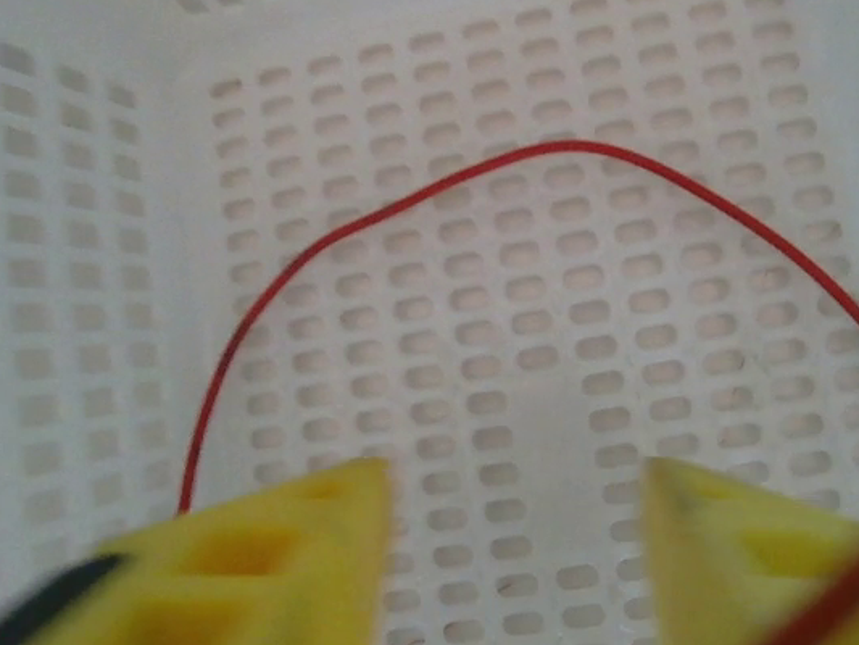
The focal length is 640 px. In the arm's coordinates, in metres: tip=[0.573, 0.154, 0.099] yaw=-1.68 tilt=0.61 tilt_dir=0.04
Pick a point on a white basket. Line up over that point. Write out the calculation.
White basket: pixel (244, 60)
Going straight down, the gripper lands at: (543, 429)
Error right in the picture ≈ -0.088 m
Error up in the picture ≈ 0.106 m
Picture right, in the arm's axes = (cos(yaw), sin(yaw)) = (cos(-1.68), sin(-1.68)) = (-0.109, -0.994)
Picture up, in the arm's axes = (-sin(yaw), cos(yaw)) = (0.994, -0.109)
Move = error right × picture right + error up × picture up = -0.088 × (-0.109, -0.994) + 0.106 × (0.994, -0.109) = (0.115, 0.076) m
Target = tip + move = (0.573, 0.154) + (0.115, 0.076) = (0.688, 0.230) m
Length of the move = √(0.115² + 0.076²) = 0.138 m
Already lined up (within 0.02 m)? 0.138 ≥ 0.02, so no
